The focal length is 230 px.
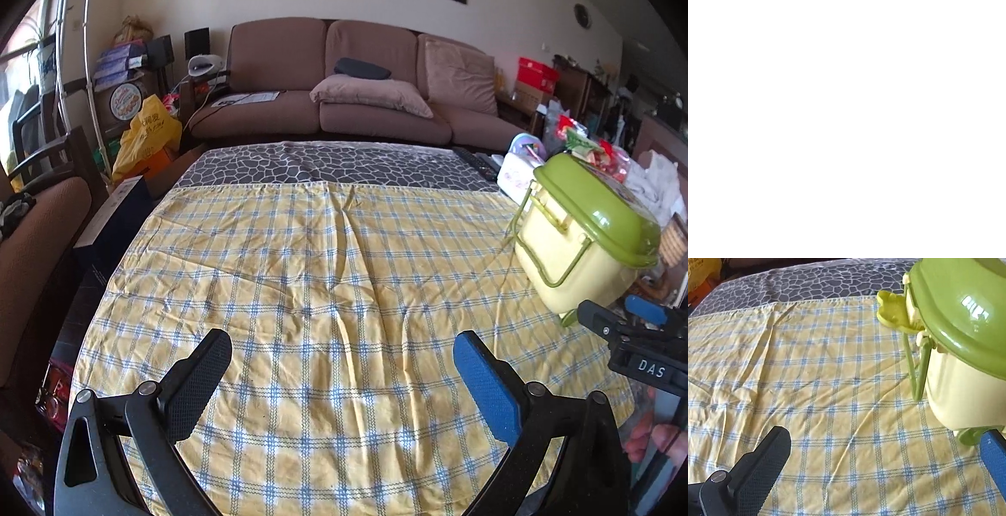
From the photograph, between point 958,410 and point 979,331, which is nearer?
point 979,331

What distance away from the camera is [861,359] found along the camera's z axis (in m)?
0.338

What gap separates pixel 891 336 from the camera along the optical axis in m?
0.361

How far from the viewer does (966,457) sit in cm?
22.2

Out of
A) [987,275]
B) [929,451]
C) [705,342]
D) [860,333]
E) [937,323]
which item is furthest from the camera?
[705,342]

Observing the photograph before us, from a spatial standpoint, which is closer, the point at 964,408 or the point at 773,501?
the point at 964,408

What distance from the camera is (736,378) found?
342mm

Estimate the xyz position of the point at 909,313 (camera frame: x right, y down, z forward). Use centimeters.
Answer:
(5.5, -6.5, 19.0)

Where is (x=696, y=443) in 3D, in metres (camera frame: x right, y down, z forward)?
(-0.219, 0.086, 0.273)

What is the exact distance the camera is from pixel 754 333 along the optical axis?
0.415 m

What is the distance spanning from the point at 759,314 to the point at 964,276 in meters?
0.435

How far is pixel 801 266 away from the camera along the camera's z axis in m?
0.611

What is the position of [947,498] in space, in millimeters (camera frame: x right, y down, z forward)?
(96, 117, 197)

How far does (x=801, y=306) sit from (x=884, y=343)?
20.9cm

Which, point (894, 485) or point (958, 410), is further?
point (894, 485)

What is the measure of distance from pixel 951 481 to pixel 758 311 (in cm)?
48.1

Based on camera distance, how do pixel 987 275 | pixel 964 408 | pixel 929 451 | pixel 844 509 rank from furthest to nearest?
1. pixel 929 451
2. pixel 844 509
3. pixel 964 408
4. pixel 987 275

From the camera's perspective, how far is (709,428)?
0.940 feet

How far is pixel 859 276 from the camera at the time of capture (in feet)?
1.702

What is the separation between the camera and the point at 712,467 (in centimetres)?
24.9

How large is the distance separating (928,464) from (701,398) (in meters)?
0.346

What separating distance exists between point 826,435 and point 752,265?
111.0 centimetres

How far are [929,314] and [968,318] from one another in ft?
0.110
